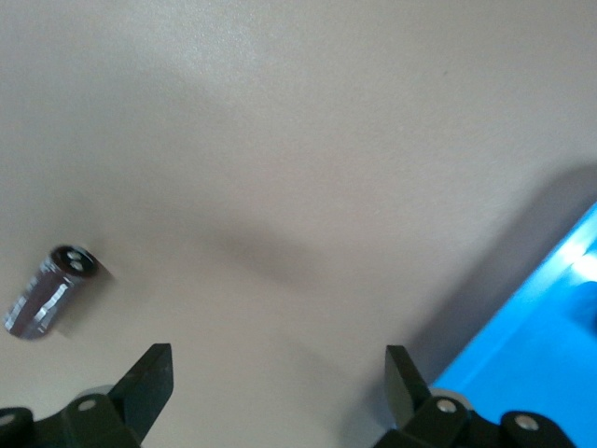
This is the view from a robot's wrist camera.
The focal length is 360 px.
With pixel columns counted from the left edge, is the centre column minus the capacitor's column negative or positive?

Positive

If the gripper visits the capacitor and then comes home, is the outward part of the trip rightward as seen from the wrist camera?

No

